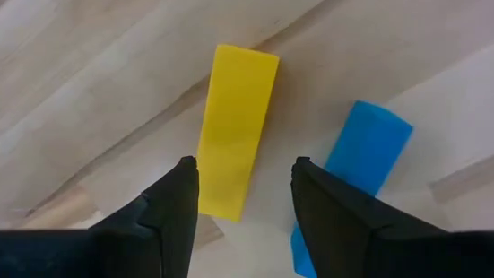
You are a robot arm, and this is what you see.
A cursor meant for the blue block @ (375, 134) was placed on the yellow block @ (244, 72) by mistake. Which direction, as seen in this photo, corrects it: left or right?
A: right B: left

A

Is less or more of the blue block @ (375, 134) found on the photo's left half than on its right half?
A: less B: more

A

